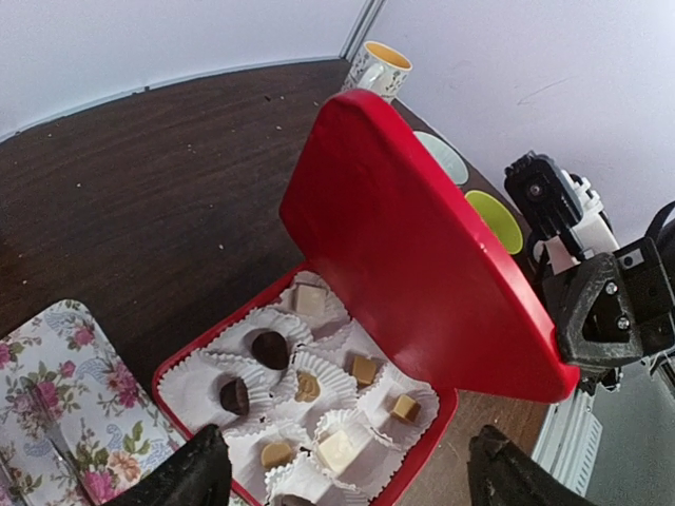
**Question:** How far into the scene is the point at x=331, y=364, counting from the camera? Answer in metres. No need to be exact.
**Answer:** 0.29 metres

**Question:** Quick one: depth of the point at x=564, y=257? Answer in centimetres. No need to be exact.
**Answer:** 20 centimetres

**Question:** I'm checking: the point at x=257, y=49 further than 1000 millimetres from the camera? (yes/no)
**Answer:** No

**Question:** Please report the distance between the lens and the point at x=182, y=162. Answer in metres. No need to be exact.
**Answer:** 0.37 metres

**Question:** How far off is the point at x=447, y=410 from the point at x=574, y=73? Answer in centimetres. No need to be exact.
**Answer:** 61 centimetres

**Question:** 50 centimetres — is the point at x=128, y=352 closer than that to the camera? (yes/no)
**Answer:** Yes

